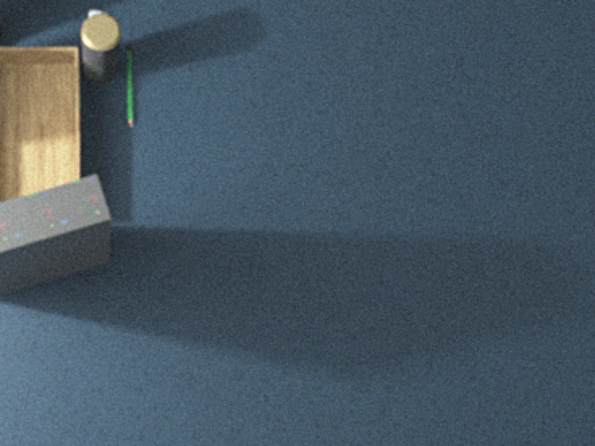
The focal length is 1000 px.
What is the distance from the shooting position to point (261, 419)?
54.53 inches

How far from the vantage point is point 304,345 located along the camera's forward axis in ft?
4.655

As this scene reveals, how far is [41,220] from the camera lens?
1.099m

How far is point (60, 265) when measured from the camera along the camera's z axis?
1.289m

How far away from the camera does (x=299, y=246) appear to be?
144.7cm

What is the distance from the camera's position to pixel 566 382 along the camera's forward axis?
1480mm

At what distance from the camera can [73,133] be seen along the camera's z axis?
141.5cm

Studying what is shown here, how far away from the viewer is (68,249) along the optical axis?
3.943 feet

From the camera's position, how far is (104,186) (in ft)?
4.627
